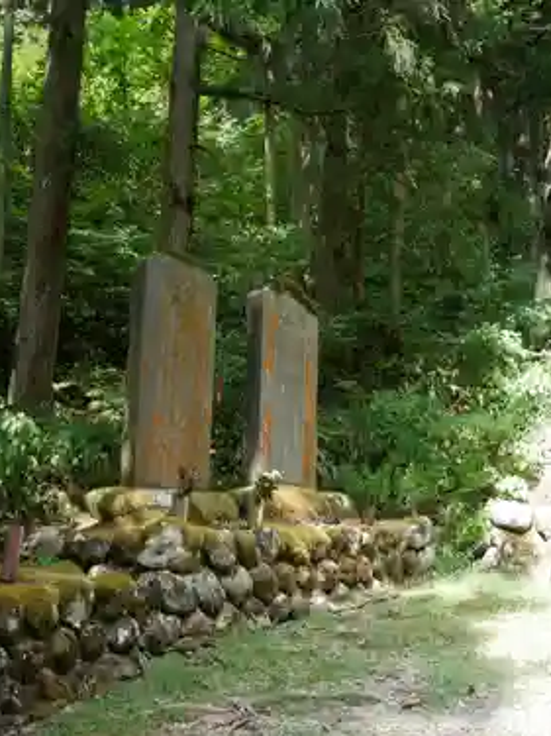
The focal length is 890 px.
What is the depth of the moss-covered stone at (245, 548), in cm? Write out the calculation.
Opposite edges: (242, 529), (251, 567)
True size ≈ 25.6 cm
Size in pixels = √((251 − 242)² + (567 − 529)²) = 39 px
Depth = focal length × true size ÷ size in pixels = 890 × 25.6 ÷ 39 = 584.2 cm
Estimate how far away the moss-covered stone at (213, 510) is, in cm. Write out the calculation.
Opposite edges: (189, 508), (238, 508)
True size ≈ 34.3 cm
Size in pixels = 238 − 189 = 49 px
Depth = focal length × true size ÷ size in pixels = 890 × 34.3 ÷ 49 = 623.0 cm
